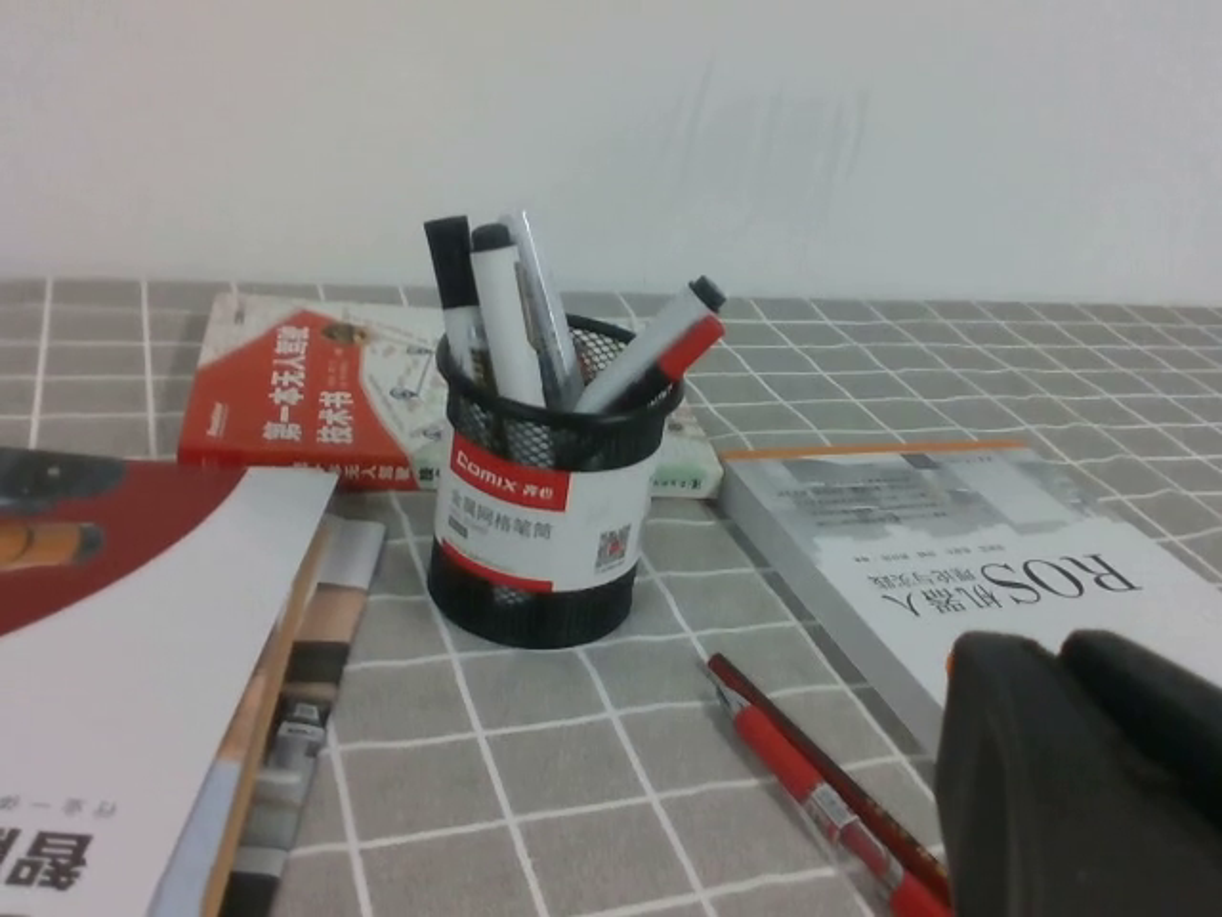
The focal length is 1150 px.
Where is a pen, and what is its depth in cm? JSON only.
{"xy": [684, 329], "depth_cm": 40.8}
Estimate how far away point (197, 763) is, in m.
0.34
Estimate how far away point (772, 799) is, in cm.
38.7
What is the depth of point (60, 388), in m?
0.55
